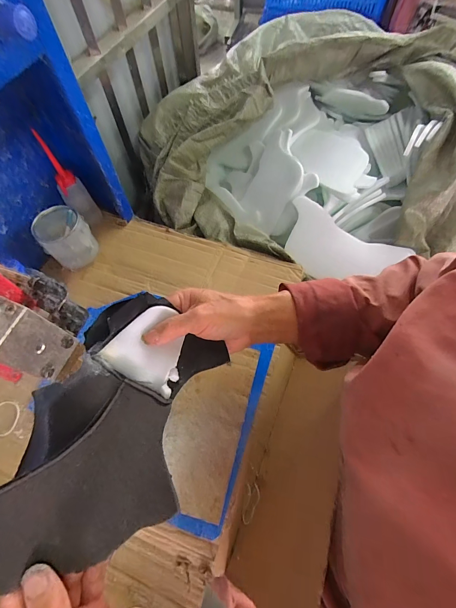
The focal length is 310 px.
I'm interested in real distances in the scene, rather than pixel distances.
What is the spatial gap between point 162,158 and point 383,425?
0.68 meters

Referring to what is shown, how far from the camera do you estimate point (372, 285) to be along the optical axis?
349 mm

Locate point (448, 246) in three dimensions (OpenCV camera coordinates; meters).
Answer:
(0.403, -0.105, 0.564)

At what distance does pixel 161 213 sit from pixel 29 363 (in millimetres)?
522

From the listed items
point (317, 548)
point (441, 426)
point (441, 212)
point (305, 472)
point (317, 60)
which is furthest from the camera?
point (317, 60)

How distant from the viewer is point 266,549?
0.43 m

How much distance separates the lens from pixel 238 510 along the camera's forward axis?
1.540 feet

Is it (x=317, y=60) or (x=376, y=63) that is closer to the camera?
(x=317, y=60)

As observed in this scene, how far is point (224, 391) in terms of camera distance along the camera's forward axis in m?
0.46

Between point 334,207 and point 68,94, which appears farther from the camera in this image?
point 334,207

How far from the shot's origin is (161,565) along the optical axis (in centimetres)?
38.1

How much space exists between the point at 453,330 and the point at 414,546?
13.6 centimetres

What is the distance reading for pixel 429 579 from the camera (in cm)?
16.6

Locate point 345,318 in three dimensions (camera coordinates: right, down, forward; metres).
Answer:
(0.127, 0.016, 0.334)

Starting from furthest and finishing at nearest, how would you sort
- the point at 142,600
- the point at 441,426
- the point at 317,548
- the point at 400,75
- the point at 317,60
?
the point at 400,75
the point at 317,60
the point at 317,548
the point at 142,600
the point at 441,426

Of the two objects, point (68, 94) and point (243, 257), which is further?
point (243, 257)

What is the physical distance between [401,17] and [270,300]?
1970mm

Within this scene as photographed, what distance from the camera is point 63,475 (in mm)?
246

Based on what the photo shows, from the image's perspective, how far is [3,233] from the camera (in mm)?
509

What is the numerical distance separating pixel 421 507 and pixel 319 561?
32.2 cm

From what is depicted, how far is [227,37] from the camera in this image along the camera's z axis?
2.18 meters

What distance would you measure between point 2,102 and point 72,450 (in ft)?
1.63

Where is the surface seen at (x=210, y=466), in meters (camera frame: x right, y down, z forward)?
(-0.024, 0.223, 0.424)
